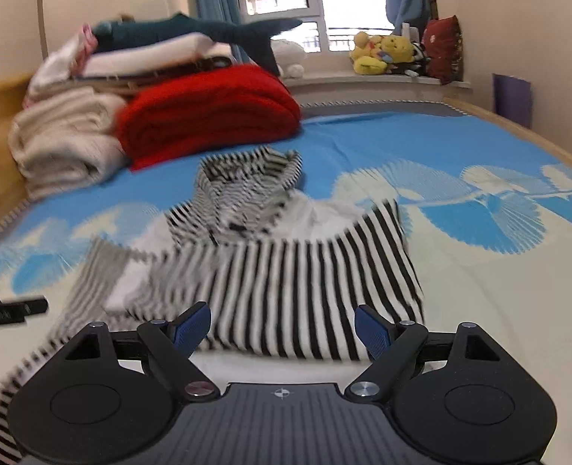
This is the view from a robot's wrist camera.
When you look at this photo, can you tell me which of the two, the spot at pixel x=460, y=167 or the blue-and-cream bedspread at x=473, y=253, is positioned farther away from the camera that took it? spot at pixel x=460, y=167
What's the straight distance from the spot at pixel x=460, y=167 over to the spot at pixel x=291, y=160? [centimetres] Leave out the unit. 38.2
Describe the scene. A black-and-white striped garment is spread out on a bed with a blue and cream cover, with black gripper parts in the foreground. Behind it are a red pillow or cushion, folded bedding and a dark blue plush-looking item. Some soft toys sit near a window at the back.
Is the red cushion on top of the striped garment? No, it's behind it.
How far is the point at x=179, y=26 away from the blue-and-cream bedspread at x=473, y=253? [centimetres] Leave out the unit. 111.5
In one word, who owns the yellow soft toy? Unknown
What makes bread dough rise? Yeast, usually.
the spot at pixel x=429, y=40 vs the point at x=179, y=26, which is further away spot at pixel x=429, y=40
